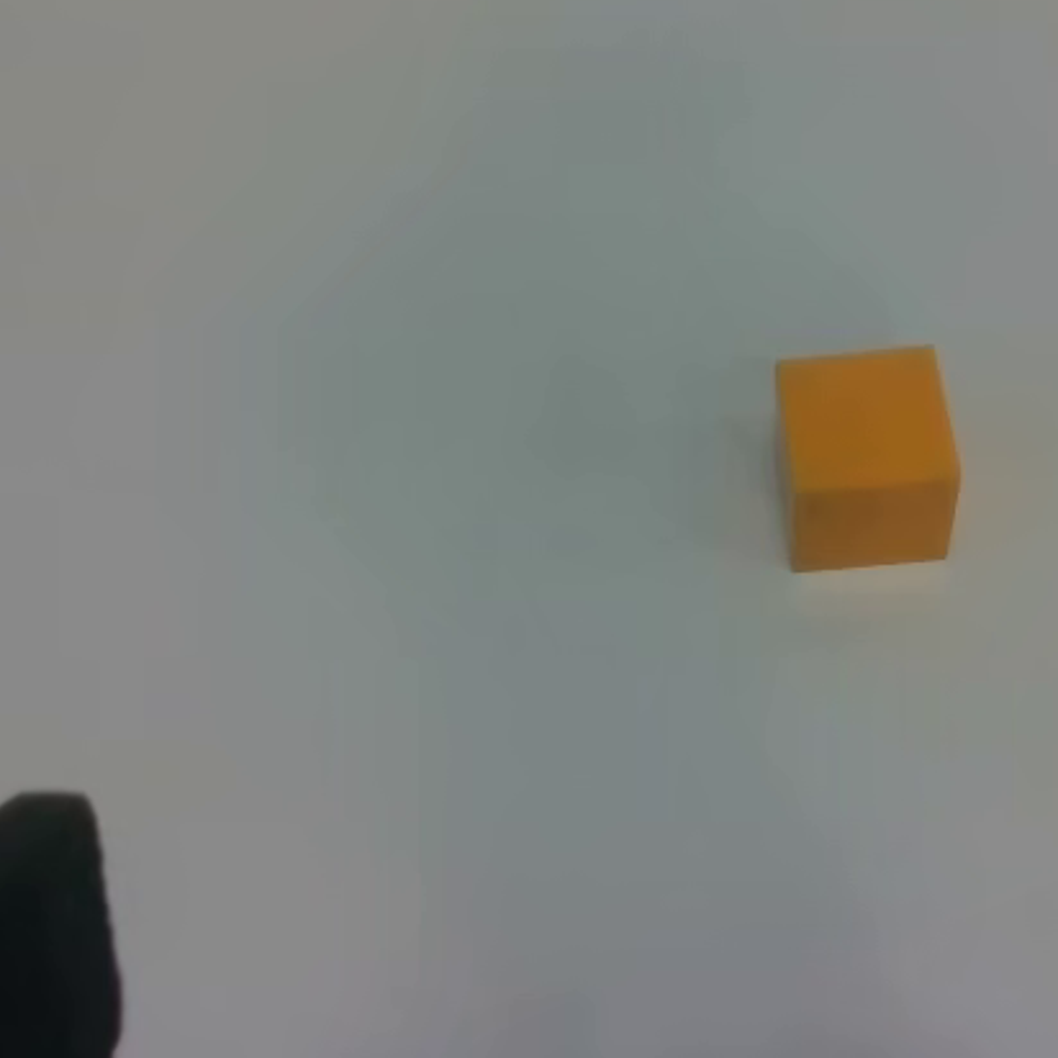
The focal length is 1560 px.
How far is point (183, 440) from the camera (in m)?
0.424
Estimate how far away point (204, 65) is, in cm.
51.2
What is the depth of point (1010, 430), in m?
0.407
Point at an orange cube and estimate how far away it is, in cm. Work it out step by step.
Location: (869, 445)
Endpoints: (860, 355), (879, 562)
Size in pixels = sqrt((879 - 860)^2 + (562 - 355)^2) = 208 px
Actual size ≈ 5.1 cm
Depth = focal length * actual size / size in pixels = 1560 * 5.1 / 208 = 38.2 cm
